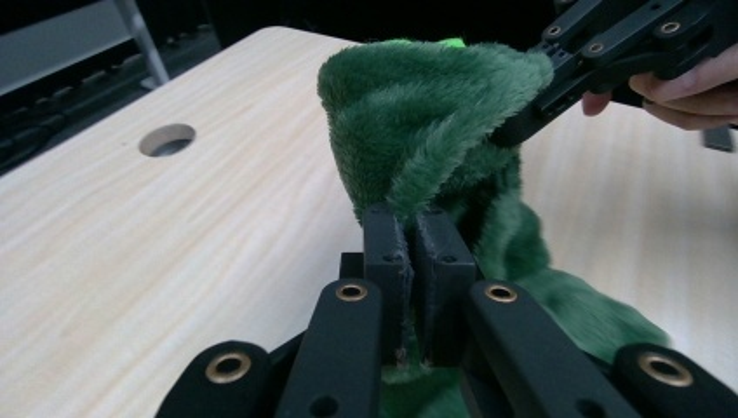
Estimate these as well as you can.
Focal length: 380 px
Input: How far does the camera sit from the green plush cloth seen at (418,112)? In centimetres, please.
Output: 9.7
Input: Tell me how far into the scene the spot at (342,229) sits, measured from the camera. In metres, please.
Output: 0.270
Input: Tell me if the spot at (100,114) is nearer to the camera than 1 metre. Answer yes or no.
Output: no
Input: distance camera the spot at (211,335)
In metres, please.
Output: 0.218
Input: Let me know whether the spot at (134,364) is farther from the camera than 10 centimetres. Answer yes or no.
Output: yes
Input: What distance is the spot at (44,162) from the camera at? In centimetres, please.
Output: 32.6
